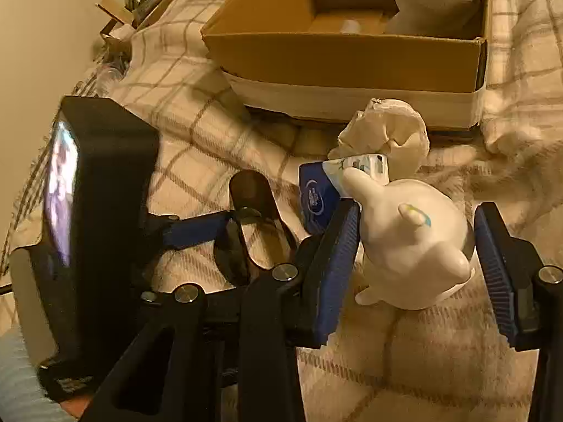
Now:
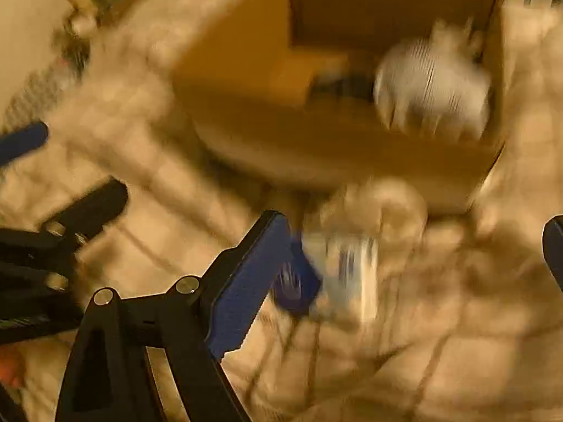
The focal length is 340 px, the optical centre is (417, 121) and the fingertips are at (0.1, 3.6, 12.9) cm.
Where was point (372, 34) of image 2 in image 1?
out of view
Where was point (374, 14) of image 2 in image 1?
out of view
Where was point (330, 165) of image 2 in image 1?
[347, 93]
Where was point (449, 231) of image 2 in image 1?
[462, 151]
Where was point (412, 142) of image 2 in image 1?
[407, 53]
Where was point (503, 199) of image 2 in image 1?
[512, 116]
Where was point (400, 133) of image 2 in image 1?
[397, 37]
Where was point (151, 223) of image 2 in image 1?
[196, 170]
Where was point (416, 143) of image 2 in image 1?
[411, 54]
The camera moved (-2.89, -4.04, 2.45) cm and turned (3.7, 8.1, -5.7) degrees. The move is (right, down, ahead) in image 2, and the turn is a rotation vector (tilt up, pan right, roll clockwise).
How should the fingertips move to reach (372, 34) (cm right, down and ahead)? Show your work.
In image 1: out of view, so can't triangulate
Estimated depth: about 34.8 cm
Right of the camera: about -4.7 cm
Down from the camera: about -9.1 cm
From the fingertips = (right, down, depth) - fingertips = (-4.7, -9.1, 34.8) - (0.1, 3.6, 12.9) = (-4.8, -12.7, 21.9) cm
If I closed now, would that point be between the fingertips? no
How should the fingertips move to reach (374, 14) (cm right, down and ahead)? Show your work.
In image 1: out of view, so can't triangulate
Estimated depth: about 32.9 cm
Right of the camera: about -4.3 cm
Down from the camera: about -10.8 cm
From the fingertips = (right, down, depth) - fingertips = (-4.3, -10.8, 32.9) - (0.1, 3.6, 12.9) = (-4.4, -14.4, 20.0) cm
If I closed now, would that point be between the fingertips? no
